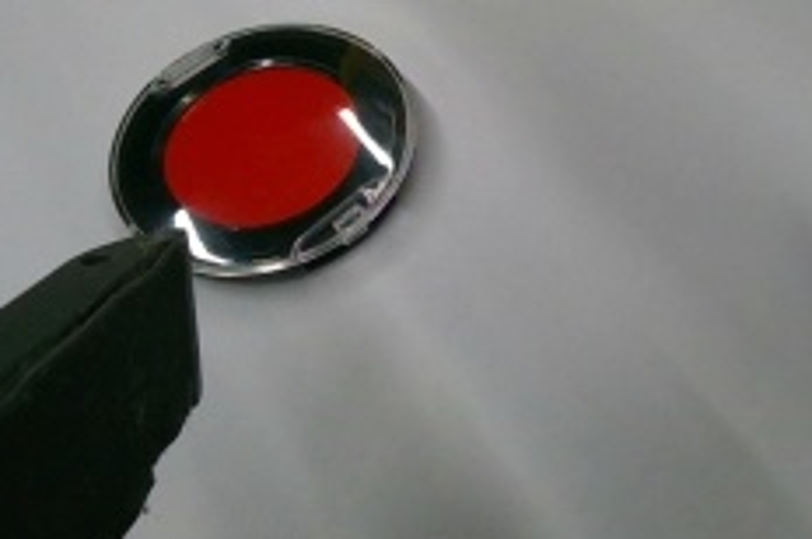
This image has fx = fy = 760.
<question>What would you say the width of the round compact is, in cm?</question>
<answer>6.0</answer>
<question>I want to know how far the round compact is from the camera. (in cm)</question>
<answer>15.5</answer>
